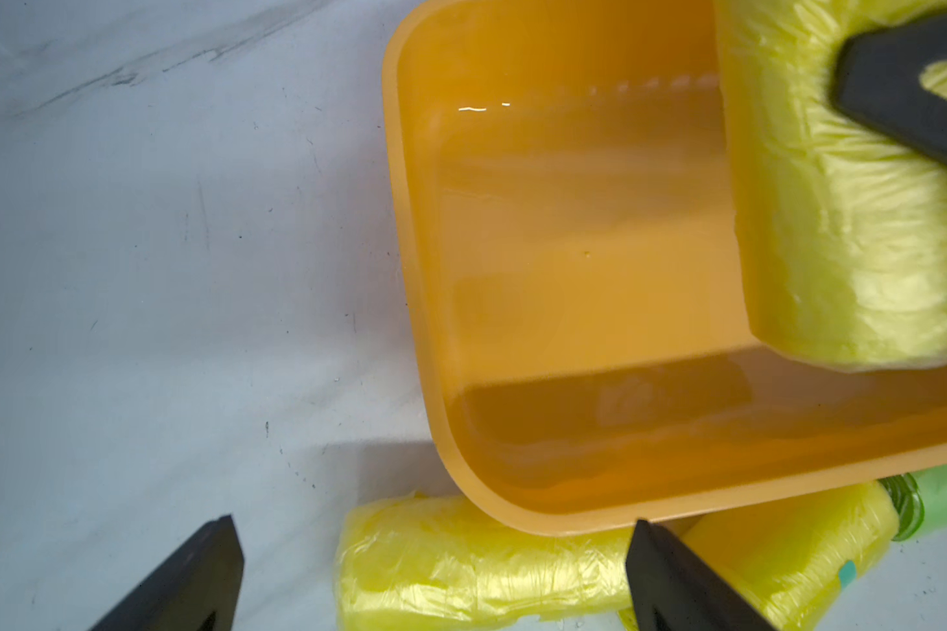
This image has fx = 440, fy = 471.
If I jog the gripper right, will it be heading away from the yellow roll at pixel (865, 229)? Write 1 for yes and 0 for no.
0
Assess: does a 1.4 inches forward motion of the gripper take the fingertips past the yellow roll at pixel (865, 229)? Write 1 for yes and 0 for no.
0
